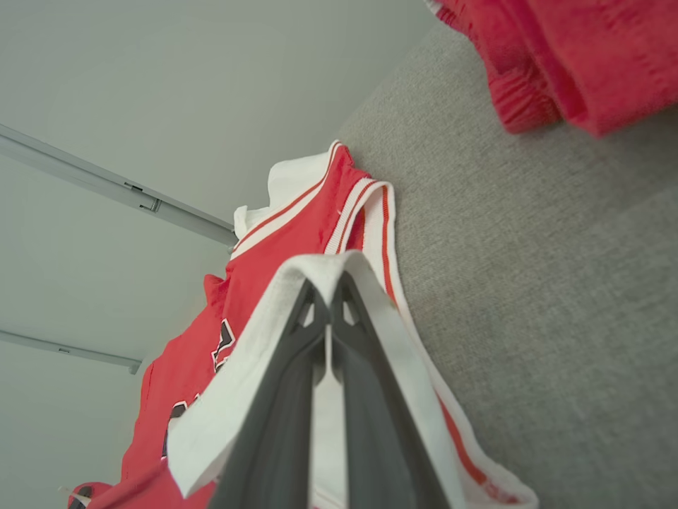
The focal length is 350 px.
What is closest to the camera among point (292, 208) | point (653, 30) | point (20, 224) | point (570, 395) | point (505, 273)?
point (653, 30)

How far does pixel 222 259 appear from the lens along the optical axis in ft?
2.697

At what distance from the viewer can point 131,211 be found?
684mm

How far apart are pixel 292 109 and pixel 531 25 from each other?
50.3 cm

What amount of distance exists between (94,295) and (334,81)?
867 mm

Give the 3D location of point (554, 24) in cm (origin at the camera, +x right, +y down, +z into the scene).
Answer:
(4.7, -5.1, 7.7)

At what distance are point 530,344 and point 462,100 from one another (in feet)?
0.377

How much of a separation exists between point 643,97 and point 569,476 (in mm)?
85

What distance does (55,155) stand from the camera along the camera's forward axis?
1.888 feet

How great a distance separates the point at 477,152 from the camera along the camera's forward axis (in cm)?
14.3

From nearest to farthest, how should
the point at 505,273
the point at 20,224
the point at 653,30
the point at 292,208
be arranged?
the point at 653,30
the point at 505,273
the point at 292,208
the point at 20,224

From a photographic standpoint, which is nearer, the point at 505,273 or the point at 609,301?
the point at 609,301

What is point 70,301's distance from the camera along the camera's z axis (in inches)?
36.84

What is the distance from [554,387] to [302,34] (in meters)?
0.495

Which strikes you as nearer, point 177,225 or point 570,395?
point 570,395

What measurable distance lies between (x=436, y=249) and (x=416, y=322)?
0.030 m

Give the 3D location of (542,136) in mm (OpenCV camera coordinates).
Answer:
(70, -41, 123)

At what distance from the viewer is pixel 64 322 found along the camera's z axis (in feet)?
3.391

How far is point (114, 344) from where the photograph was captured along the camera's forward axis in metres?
1.169

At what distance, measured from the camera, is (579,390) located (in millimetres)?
89

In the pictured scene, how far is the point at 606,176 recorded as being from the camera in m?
0.102

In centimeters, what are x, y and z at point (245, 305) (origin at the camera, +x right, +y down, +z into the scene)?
(-6.7, 3.7, 24.8)

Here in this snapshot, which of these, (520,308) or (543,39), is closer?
(543,39)
